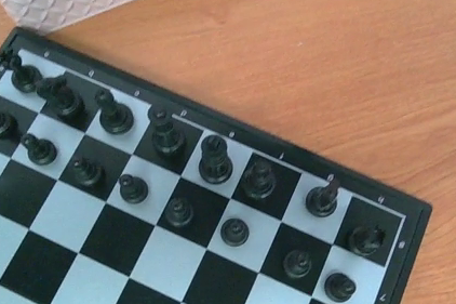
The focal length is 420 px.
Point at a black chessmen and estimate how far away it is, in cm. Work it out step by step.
Location: (117, 119)
Edges: (101, 124), (119, 103)
Size in pixels = sqrt((119 - 101)**2 + (124 - 103)**2) = 28 px
Real size ~ 1.7 cm
Depth = focal length * real size / size in pixels = 420 * 1.7 / 28 = 25.5 cm
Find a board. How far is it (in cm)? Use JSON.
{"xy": [38, 280], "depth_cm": 22.8}
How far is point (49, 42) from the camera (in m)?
0.26
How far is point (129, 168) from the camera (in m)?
0.24
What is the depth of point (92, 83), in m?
0.26
